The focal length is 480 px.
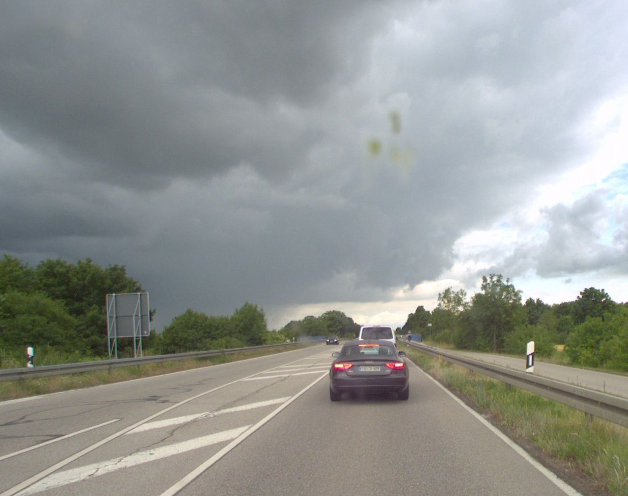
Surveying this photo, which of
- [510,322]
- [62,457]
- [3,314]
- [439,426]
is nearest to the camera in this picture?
[62,457]

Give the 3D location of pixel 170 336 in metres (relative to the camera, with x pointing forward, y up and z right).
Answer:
(47.45, -8.55, -13.47)

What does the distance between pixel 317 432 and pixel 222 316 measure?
4366cm

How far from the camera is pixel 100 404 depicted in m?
11.3

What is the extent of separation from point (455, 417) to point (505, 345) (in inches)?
1167

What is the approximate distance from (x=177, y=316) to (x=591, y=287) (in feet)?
199

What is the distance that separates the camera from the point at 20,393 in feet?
44.4

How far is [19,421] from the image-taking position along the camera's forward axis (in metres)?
9.45

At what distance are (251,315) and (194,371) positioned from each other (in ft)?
96.0

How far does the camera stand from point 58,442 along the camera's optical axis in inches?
286

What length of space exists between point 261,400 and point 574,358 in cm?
1637

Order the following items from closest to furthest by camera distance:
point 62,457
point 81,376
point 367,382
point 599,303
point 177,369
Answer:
point 62,457 → point 367,382 → point 81,376 → point 177,369 → point 599,303

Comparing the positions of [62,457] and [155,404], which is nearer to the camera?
[62,457]

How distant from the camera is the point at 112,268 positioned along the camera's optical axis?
40256 mm

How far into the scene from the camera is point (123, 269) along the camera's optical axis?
4102 cm

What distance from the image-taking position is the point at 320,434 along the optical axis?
698cm

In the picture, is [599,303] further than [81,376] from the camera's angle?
Yes

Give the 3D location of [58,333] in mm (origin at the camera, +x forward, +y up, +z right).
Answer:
(30295, -5208, -14859)

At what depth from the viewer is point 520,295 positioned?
112ft

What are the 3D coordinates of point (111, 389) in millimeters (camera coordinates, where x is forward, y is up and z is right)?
(14993, -4282, -6046)

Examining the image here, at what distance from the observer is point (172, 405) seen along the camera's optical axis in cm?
1069

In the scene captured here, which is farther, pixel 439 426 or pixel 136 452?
pixel 439 426

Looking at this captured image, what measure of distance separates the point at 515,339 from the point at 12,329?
29.9 meters
